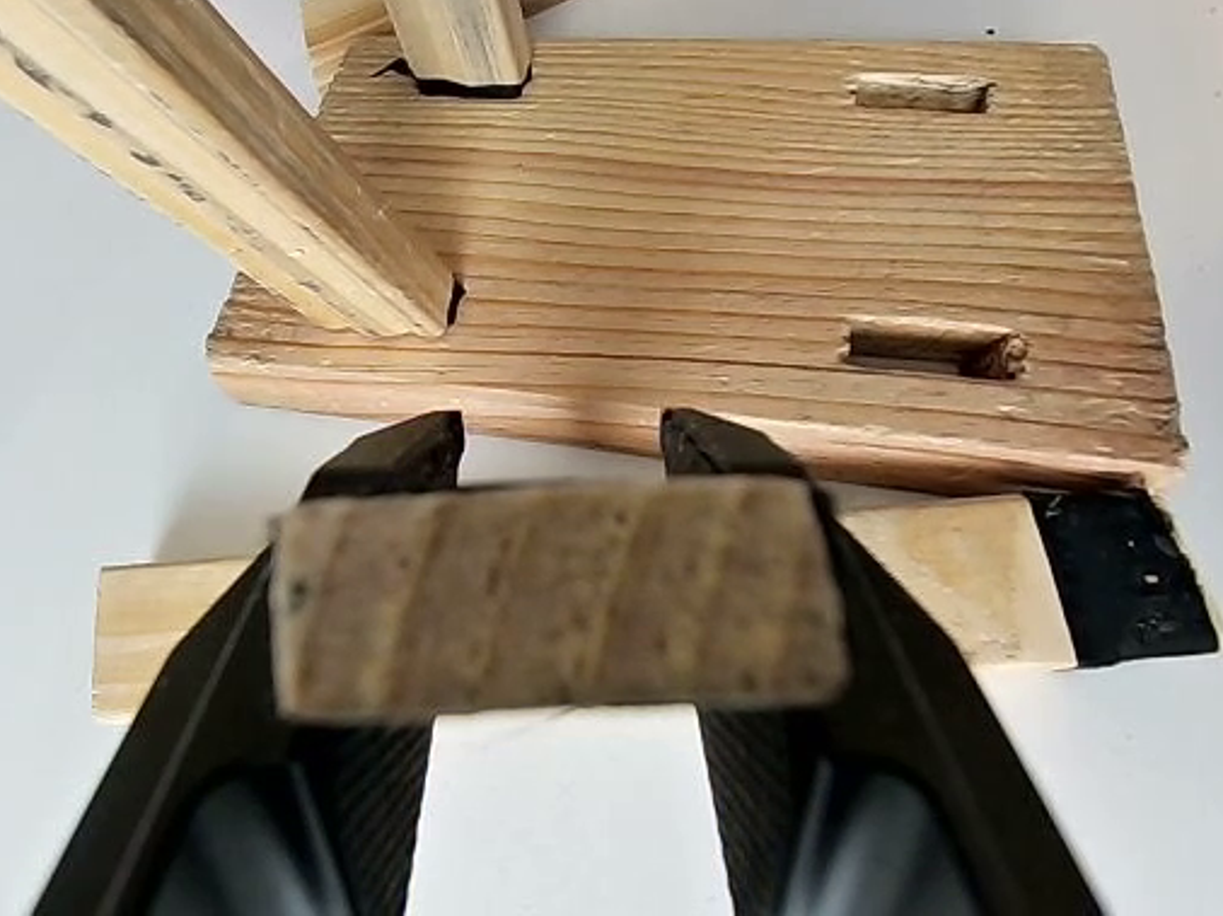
(1) Check the length of the short crossbar at 552,595. Roughly is fine.
Solution: About 45 mm
(2) Planning a pinch grasp on the short crossbar at 552,595: how wide is it? Roughly is fine.
Solution: About 17 mm
(3) Find the depth of the short crossbar at 552,595. Roughly is fine.
Solution: About 57 mm
